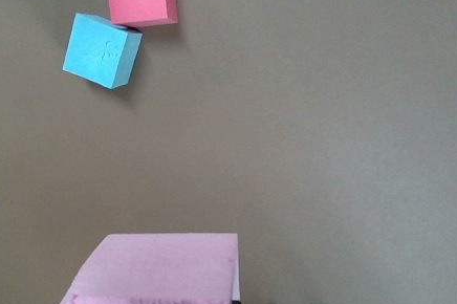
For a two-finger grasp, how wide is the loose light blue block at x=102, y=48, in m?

0.076

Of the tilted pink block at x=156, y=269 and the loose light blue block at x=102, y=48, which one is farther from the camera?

loose light blue block

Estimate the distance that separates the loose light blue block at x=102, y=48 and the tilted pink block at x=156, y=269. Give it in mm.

333

